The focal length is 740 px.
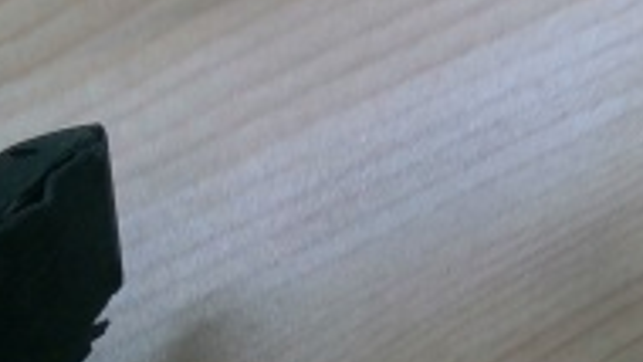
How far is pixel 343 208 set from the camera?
0.401 ft

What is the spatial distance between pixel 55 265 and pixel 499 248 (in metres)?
0.067

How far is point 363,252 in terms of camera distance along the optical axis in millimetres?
119

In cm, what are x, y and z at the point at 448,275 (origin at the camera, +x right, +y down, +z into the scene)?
(2.0, 1.5, 11.6)

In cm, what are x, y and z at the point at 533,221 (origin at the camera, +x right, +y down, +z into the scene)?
(3.5, 0.7, 11.9)

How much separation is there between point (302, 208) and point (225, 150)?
0.69 inches

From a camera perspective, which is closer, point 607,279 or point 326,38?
point 607,279

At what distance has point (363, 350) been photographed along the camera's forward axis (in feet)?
0.370

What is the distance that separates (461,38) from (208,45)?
0.047m

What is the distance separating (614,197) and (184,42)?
0.082m

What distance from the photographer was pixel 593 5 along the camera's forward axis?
13.5cm

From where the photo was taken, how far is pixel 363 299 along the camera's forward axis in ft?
0.380

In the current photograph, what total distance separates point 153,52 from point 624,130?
0.086 meters

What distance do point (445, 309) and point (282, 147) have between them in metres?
0.039

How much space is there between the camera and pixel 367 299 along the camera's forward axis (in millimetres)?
116

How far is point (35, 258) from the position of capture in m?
0.077

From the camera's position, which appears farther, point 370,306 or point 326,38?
point 326,38

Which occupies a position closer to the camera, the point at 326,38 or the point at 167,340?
the point at 167,340

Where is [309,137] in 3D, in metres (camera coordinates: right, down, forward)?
(-0.002, -0.008, 0.128)

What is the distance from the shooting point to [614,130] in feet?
0.409

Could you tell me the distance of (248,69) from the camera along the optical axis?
135 millimetres
